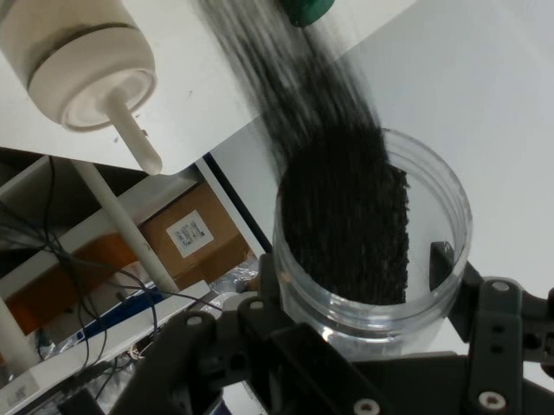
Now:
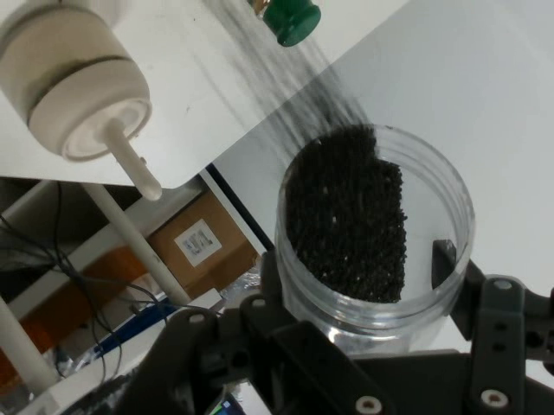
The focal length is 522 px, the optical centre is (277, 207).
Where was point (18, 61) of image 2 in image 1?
[22, 22]
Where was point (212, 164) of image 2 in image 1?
[209, 154]
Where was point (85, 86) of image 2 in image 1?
[89, 52]
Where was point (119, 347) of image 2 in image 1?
[105, 333]
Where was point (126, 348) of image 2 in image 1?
[111, 334]
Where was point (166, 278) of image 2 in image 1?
[156, 267]
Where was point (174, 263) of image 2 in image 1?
[164, 252]
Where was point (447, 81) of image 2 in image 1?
[452, 85]
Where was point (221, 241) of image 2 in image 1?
[213, 233]
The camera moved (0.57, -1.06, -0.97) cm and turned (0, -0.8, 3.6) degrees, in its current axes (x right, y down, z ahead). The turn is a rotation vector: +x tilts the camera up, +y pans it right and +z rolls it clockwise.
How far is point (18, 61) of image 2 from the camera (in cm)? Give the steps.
Match in image 1: (22, 22)
Lens distortion: small
Without the rotation = (22, 22) rotated by (0, 0.8, -3.6) degrees = (20, 39)
Disparity in y = 39 − 61 = -22 px
Pixels from centre = 39 − 207 = -168 px
Depth = (focal length × move down − pixels from centre × move ahead) / disparity = (522 × (-1.06) − (-168) × (-0.97)) / (-22) = (-553.32 − 162.96) / (-22) = -716.28 / (-22) = 32.6 cm
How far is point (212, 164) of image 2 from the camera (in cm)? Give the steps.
Match in image 1: (209, 154)
Lens distortion: small
Without the rotation = (209, 154) rotated by (0, 0.8, -3.6) degrees = (213, 158)
Disparity in y = 158 − 164 = -6 px, too small to triangulate
Depth ≈ 106.0 cm
